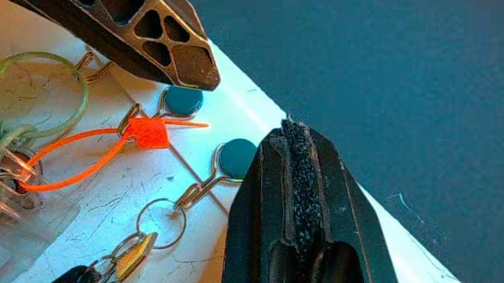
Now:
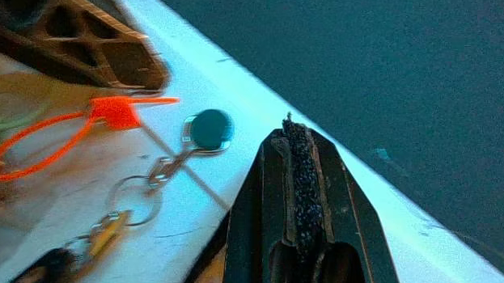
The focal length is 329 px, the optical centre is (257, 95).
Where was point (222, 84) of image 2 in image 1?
[250, 113]
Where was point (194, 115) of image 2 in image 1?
[223, 142]
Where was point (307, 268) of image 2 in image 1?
on the gripper
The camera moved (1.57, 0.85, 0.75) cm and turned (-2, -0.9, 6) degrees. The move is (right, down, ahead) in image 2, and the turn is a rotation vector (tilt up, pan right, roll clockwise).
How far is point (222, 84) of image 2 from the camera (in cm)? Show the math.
Match in image 1: (250, 113)
Lens distortion: small
Corrected for the turn = (250, 113) rotated by (2, 0.9, -6) degrees = (256, 102)
Parallax in x = 256 - 222 = 34 px
Pixels from centre = 256 - 257 = -1 px
Depth = (focal length * move right - pixels from centre * move ahead) / parallax = (329 * 1.57 - (-1) * 0.75) / 34 = (516.53 - (-0.75)) / 34 = 517.28 / 34 = 15.2 cm
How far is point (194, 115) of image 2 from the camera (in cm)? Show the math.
Match in image 1: (223, 142)
Lens distortion: small
Corrected for the turn = (223, 142) rotated by (2, 0.9, -6) degrees = (233, 133)
Parallax in x = 233 - 194 = 39 px
Pixels from centre = 233 - 257 = -24 px
Depth = (focal length * move right - pixels from centre * move ahead) / parallax = (329 * 1.57 - (-24) * 0.75) / 39 = (516.53 - (-18)) / 39 = 534.53 / 39 = 13.7 cm
